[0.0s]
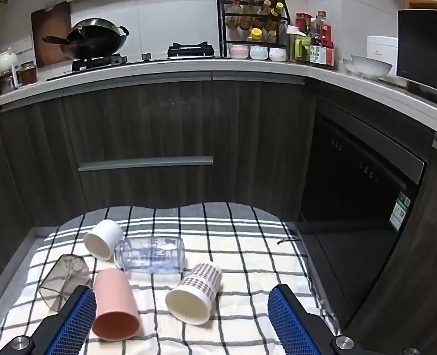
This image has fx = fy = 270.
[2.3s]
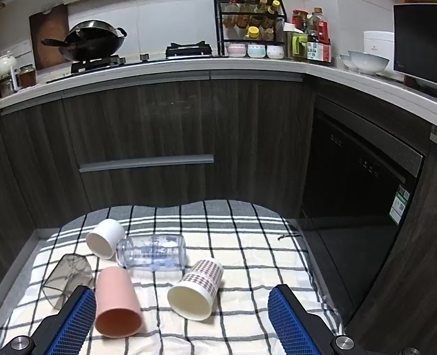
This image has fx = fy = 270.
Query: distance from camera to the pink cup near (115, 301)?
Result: about 0.320 m
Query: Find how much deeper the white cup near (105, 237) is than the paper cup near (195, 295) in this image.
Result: about 0.111 m
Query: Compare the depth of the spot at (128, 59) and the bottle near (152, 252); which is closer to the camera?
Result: the bottle near (152, 252)
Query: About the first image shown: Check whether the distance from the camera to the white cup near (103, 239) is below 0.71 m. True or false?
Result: true
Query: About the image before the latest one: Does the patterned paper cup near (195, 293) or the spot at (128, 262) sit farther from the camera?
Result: the spot at (128, 262)
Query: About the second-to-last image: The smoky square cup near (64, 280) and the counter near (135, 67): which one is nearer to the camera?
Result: the smoky square cup
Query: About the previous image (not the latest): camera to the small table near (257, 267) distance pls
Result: about 0.485 m
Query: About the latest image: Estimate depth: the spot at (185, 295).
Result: about 0.362 m
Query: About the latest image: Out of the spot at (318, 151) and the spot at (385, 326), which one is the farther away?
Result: the spot at (318, 151)
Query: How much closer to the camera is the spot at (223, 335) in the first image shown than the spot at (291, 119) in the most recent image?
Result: 0.691 m
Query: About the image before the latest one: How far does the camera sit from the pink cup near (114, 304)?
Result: about 0.314 m
